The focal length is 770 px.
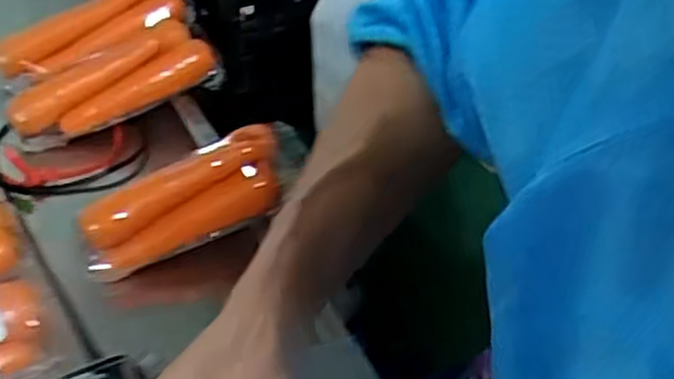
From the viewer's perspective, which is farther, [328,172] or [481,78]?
[328,172]

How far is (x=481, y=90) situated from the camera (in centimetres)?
33.0

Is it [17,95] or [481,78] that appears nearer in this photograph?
[481,78]

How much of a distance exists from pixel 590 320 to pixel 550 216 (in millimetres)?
40

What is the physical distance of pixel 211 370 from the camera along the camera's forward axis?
12.04 inches

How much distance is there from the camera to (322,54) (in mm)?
825

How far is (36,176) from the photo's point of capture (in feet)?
2.46

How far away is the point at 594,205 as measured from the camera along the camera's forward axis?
0.855ft

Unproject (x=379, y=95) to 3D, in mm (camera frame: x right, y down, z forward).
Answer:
(21, -47, 380)

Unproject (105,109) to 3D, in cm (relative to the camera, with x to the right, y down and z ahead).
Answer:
(-24.5, -8.4, 81.1)

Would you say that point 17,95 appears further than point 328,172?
Yes

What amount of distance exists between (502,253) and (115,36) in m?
0.67

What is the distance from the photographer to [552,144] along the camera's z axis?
27.3 centimetres

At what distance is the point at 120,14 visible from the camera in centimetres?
87.3

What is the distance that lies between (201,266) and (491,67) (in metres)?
0.45

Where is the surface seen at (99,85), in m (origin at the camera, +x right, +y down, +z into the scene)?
(-0.248, -0.109, 0.804)

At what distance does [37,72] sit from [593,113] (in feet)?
2.36

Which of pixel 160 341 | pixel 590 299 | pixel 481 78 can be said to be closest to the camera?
pixel 590 299

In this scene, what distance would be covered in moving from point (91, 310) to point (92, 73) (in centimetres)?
27.2

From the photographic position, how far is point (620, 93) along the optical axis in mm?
245

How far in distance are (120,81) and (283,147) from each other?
0.21 metres

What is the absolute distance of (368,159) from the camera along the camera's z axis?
14.45 inches

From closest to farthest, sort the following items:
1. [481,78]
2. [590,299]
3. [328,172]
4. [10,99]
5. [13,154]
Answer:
[590,299] → [481,78] → [328,172] → [13,154] → [10,99]
